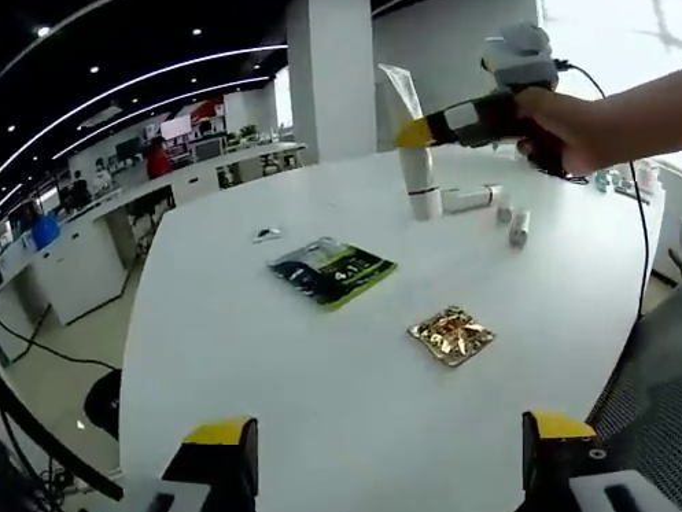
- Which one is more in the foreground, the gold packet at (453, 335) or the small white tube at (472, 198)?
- the gold packet
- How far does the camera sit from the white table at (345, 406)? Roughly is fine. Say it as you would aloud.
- twenty centimetres
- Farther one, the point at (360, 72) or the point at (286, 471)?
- the point at (360, 72)
